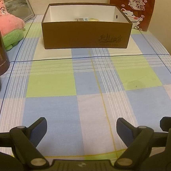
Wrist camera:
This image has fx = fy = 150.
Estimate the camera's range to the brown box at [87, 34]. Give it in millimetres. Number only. 531
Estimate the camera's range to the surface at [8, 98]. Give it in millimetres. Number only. 396
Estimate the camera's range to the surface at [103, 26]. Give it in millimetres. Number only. 510
